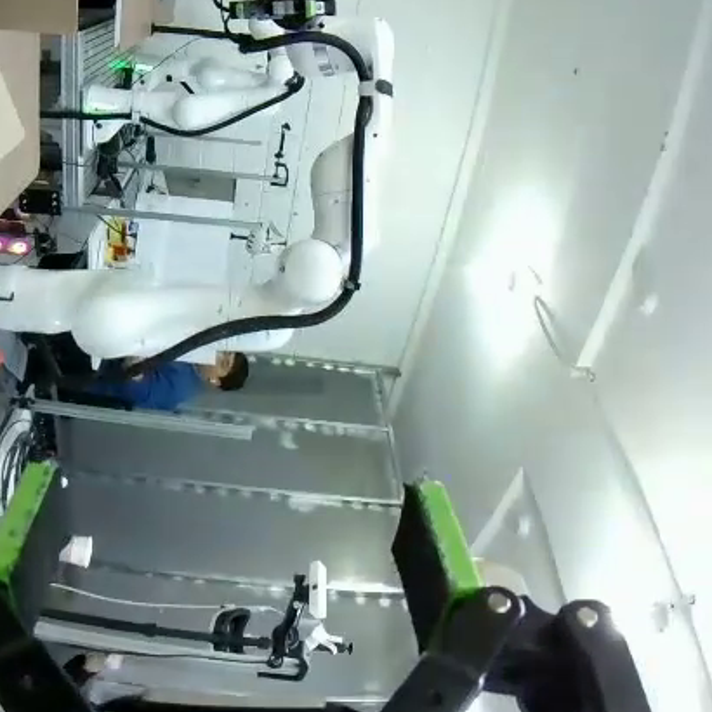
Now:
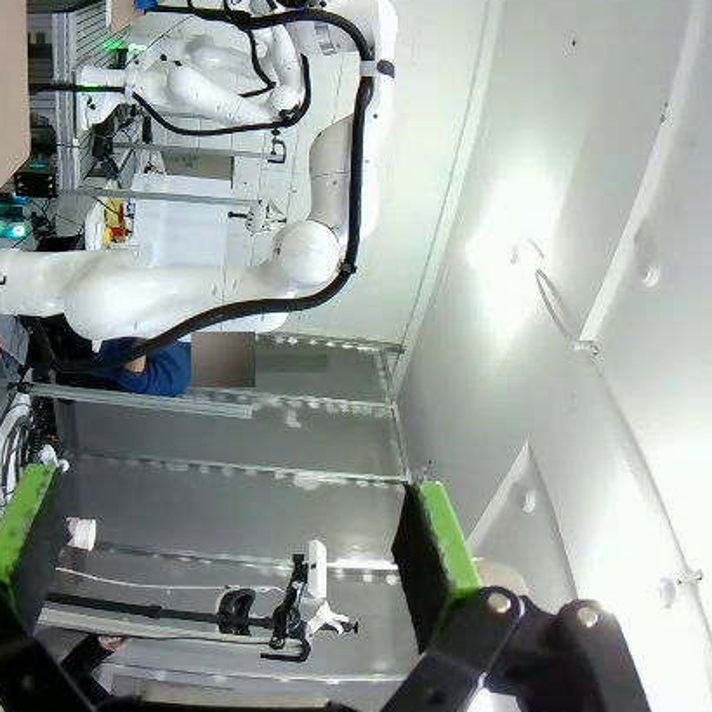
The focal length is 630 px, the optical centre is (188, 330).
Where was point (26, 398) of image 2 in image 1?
[28, 414]
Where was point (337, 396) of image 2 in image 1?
[333, 419]
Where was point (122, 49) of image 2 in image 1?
[128, 69]
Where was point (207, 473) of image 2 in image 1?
[202, 492]
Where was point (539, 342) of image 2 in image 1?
[536, 368]
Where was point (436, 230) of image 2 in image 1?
[435, 255]
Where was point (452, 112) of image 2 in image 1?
[453, 137]
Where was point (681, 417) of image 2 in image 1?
[676, 443]
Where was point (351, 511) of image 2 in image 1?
[345, 533]
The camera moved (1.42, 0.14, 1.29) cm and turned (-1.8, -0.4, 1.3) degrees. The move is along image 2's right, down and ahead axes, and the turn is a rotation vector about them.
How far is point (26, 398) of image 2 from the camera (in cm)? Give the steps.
Match in image 1: (28, 414)
Lens distortion: small
Without the rotation = (28, 414) rotated by (1.8, 0.4, -1.3) degrees = (35, 397)
Parallax in x = 35 - 26 = 9 px, too small to triangulate
Depth by eye ≈ 135.3 cm
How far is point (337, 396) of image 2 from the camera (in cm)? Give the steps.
Match in image 1: (333, 419)
Lens distortion: small
Without the rotation = (333, 419) rotated by (1.8, 0.4, -1.3) degrees = (339, 396)
Parallax in x = 339 - 337 = 2 px, too small to triangulate
Depth by eye ≈ 373.1 cm
